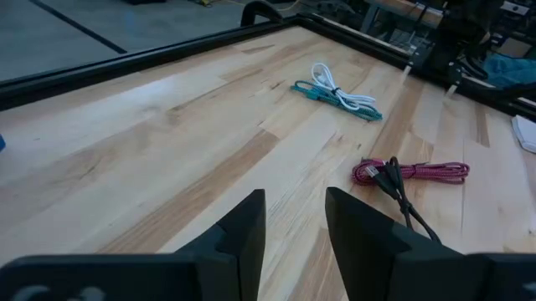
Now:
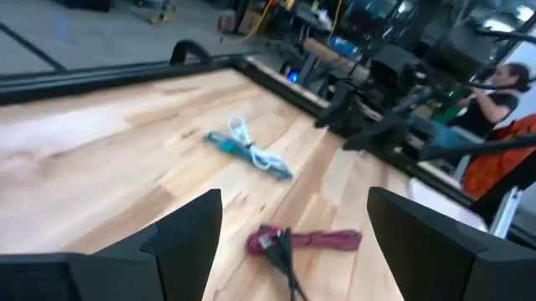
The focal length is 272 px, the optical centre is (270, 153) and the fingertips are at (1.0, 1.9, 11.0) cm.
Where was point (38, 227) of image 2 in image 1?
[180, 162]
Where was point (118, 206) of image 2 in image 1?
[234, 146]
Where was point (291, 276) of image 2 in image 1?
[403, 201]
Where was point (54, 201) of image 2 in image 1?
[185, 143]
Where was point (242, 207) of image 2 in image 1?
[339, 145]
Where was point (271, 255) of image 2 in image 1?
[381, 182]
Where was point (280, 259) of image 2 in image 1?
[391, 185]
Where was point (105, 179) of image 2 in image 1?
[217, 125]
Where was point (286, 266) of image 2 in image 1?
[398, 191]
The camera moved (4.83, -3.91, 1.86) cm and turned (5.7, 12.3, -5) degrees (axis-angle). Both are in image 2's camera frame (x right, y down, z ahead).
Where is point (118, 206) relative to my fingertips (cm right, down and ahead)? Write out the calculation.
Match in image 1: (234, 146)
Lens distortion: small
Corrected for the turn = (234, 146) rotated by (-5.7, -12.3, 5) degrees = (171, 168)
Shift in x = 171 - 118 = 53 px
Pixels from centre = 171 - 270 = -99 px
Depth = (focal length * move right - pixels from centre * move ahead) / shift = (272 * 4.83 - (-99) * 1.86) / 53 = (1313.76 - (-184.14)) / 53 = 1497.9 / 53 = 28.3 cm
Right of the camera: about -16.0 cm
Down from the camera: about 5.6 cm
Offset = (right, down, depth) - fingertips = (-16.0, 5.6, 28.3) - (1.0, 1.9, 11.0) = (-17.0, 3.7, 17.3) cm
Is that point where the fingertips would close? no
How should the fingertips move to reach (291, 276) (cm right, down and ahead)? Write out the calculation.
Match in image 1: (403, 201)
Lens distortion: small
Corrected for the turn = (403, 201) rotated by (-5.7, -12.3, 5) degrees = (333, 233)
Shift in y = 233 - 276 = -43 px
Pixels from centre = 233 - 153 = 80 px
Depth = (focal length * move down - pixels from centre * move ahead) / shift = (272 * (-3.91) - 80 * 1.86) / (-43) = (-1063.52 - 148.8) / (-43) = -1212.32 / (-43) = 28.2 cm
Right of the camera = (x - centre x) * depth / focal length = (291 - 270) * 28.2 / 272 = 2.2 cm
Down from the camera = (y - centre y) * depth / focal length = (276 - 153) * 28.2 / 272 = 12.8 cm
Offset = (right, down, depth) - fingertips = (2.2, 12.8, 28.2) - (1.0, 1.9, 11.0) = (1.2, 10.9, 17.2) cm
Is that point where the fingertips would close? no
